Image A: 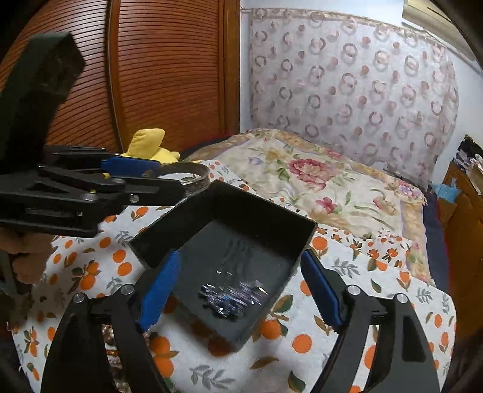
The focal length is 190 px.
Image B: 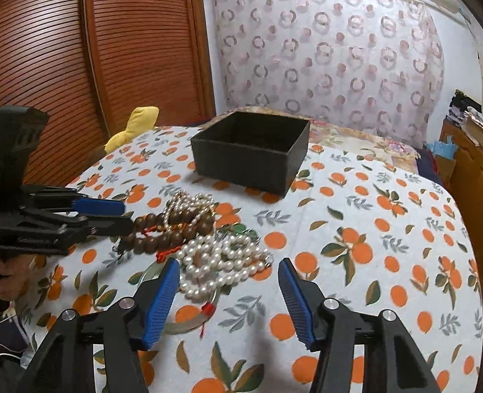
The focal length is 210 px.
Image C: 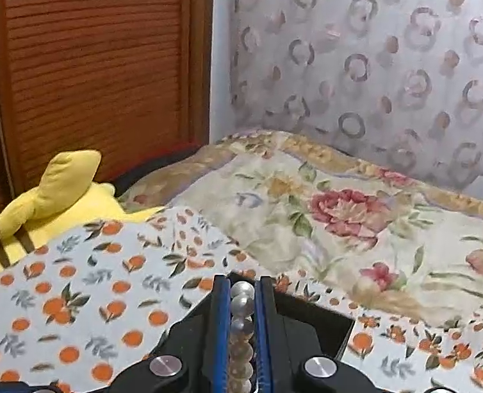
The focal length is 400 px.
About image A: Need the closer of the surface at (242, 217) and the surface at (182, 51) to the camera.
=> surface at (242, 217)
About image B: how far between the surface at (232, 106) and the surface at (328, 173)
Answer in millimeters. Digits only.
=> 2240
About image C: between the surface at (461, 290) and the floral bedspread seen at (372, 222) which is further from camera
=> floral bedspread seen at (372, 222)
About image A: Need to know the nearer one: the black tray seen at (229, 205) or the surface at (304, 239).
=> surface at (304, 239)
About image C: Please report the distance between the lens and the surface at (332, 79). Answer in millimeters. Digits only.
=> 2054
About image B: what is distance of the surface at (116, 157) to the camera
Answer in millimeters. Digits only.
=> 381
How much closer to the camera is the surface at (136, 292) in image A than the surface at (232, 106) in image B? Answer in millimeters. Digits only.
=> 2204
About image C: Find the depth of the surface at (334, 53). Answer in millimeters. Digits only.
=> 1989
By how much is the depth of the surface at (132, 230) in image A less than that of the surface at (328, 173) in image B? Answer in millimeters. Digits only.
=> 49
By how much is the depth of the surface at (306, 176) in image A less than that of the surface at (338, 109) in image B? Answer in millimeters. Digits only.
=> 878
